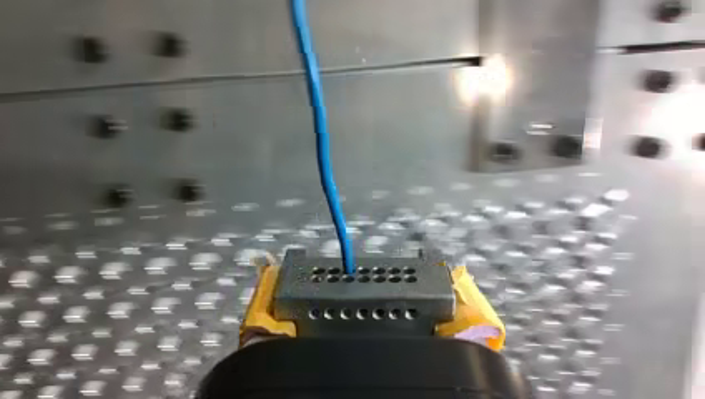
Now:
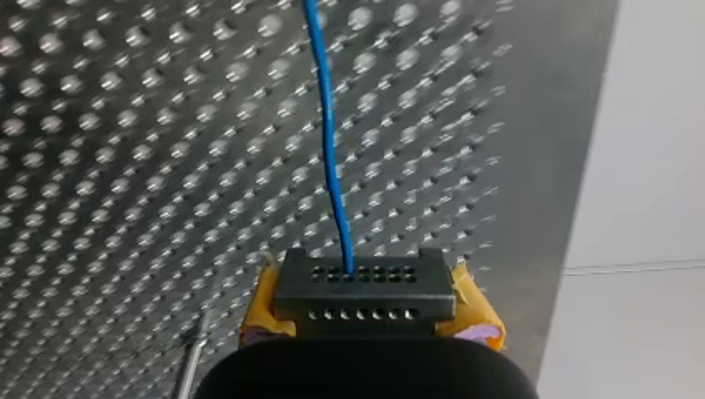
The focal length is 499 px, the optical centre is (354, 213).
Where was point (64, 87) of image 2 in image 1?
out of view
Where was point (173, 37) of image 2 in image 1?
out of view
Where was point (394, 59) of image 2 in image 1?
out of view
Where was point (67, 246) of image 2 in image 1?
out of view
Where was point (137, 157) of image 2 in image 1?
out of view
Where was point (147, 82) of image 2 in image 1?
out of view
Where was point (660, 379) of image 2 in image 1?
out of view
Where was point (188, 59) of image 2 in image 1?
out of view
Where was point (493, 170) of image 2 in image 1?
out of view
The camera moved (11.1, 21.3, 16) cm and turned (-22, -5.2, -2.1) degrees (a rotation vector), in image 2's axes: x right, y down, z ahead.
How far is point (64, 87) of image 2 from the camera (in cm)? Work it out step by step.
In image 1: out of view, so can't triangulate
Depth by eye ≈ 24.0 cm
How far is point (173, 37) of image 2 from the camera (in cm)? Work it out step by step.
In image 1: out of view, so can't triangulate
Depth by eye ≈ 22.5 cm
